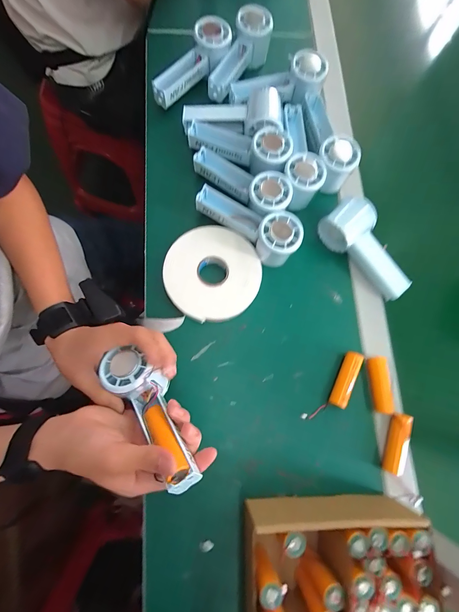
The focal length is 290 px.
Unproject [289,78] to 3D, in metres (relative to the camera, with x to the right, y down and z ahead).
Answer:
(0.093, -0.349, 0.452)

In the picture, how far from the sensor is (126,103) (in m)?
0.66

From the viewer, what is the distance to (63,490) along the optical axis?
88.0 cm

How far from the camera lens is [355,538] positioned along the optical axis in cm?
28.9

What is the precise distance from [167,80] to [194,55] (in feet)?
0.20

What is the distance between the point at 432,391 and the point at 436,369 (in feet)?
0.23

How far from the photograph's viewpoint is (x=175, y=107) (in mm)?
460

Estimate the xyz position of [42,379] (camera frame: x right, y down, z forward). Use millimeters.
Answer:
(-261, 103, 411)

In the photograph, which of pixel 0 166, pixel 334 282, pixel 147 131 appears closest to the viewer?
pixel 0 166

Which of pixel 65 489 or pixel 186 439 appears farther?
pixel 65 489

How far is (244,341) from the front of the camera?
15.79 inches

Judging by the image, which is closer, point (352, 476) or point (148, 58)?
point (352, 476)

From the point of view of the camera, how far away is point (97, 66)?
23.94 inches

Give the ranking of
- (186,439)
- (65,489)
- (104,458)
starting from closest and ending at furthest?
1. (104,458)
2. (186,439)
3. (65,489)

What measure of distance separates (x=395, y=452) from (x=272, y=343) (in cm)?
19.9

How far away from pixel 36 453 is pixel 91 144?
2.765ft

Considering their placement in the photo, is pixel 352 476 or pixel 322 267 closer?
pixel 352 476

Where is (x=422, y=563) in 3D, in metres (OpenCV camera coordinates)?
(0.191, 0.254, 0.288)

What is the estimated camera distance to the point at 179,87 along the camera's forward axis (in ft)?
1.49

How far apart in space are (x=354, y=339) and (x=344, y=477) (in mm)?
174

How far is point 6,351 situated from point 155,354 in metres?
0.23

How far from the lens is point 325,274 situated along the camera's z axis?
430 mm

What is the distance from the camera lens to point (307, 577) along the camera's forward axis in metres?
0.31
